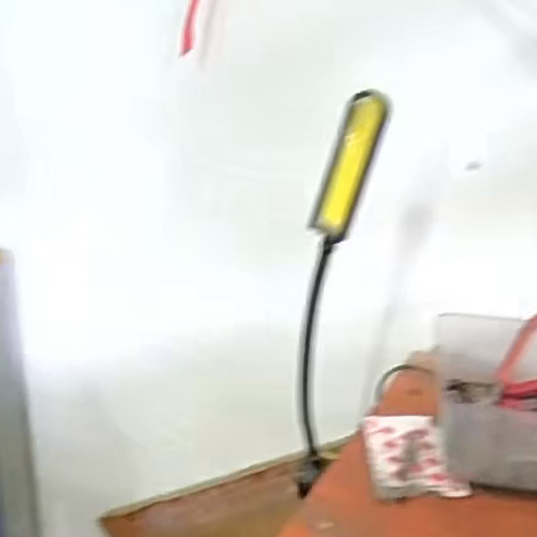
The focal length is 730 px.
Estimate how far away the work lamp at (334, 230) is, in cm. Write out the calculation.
Opposite edges: (373, 89), (299, 496)
True span ≈ 25.6 cm
Span in the image = √((373 - 299)² + (496 - 89)²) = 414 px
Depth = focal length · true span / span in the image = 730 · 25.6 / 414 = 45.1 cm
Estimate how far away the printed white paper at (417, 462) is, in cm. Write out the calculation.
Opposite edges: (373, 485), (469, 485)
True span ≈ 6.7 cm
Span in the image = 469 - 373 = 96 px
Depth = focal length · true span / span in the image = 730 · 6.7 / 96 = 50.9 cm
